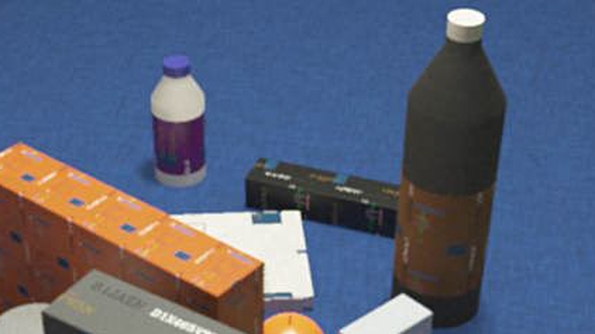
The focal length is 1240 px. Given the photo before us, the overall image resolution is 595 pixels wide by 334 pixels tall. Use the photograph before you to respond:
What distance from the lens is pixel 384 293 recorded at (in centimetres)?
126.5

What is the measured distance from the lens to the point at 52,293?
111.2 centimetres

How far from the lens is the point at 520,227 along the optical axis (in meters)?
1.37

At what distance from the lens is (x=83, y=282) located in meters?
0.92

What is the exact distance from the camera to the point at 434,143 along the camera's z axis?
1.11 metres

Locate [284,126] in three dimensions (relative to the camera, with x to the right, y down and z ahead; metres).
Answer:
(-0.017, -0.050, 1.542)

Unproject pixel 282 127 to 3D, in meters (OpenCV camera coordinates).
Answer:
(-0.018, -0.049, 1.539)

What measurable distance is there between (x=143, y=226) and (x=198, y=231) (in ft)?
0.15

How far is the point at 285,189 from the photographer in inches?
53.46

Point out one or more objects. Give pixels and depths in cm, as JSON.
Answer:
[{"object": "bottle", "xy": [449, 176], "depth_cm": 112.6}]

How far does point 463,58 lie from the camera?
3.579 feet

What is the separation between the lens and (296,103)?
1.59 meters
